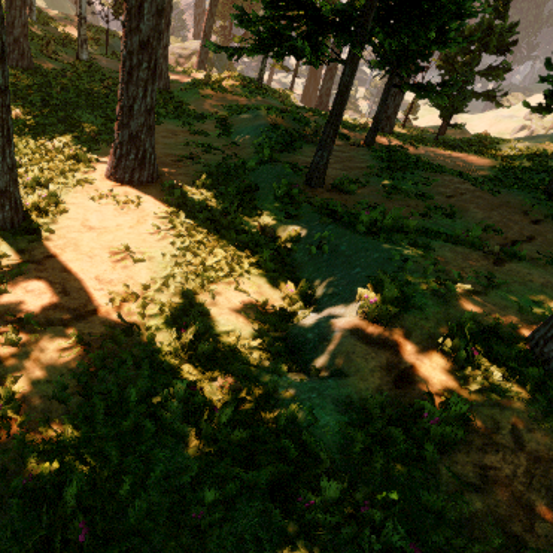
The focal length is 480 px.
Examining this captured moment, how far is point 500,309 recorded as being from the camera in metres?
8.00

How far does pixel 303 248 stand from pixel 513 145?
18.7m

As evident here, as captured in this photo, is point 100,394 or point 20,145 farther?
point 20,145

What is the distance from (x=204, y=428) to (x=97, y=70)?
22.9 metres

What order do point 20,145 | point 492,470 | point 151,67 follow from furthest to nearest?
point 20,145, point 151,67, point 492,470

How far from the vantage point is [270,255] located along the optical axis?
9.81 metres

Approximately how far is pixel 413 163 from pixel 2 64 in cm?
1319

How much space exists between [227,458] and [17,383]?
285 centimetres

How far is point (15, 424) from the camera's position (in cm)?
515

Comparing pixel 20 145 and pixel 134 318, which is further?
pixel 20 145

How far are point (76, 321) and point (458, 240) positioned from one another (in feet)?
25.8

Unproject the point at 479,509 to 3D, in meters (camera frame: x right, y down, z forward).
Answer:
(2.06, 2.43, 5.35)

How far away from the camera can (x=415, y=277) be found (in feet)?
27.3

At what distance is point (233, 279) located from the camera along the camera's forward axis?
896 cm

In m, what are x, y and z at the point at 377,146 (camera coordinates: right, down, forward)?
(4.01, -5.35, 20.55)

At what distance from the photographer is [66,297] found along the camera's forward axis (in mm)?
7509

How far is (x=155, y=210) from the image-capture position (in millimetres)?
10811

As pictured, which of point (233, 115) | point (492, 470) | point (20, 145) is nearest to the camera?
point (492, 470)

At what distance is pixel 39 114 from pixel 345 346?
14.4 meters

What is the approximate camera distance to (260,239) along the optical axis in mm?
10654

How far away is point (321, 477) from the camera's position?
195 inches

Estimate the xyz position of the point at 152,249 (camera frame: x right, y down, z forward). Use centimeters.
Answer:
(-251, -54, 926)

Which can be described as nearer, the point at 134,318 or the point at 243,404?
the point at 243,404
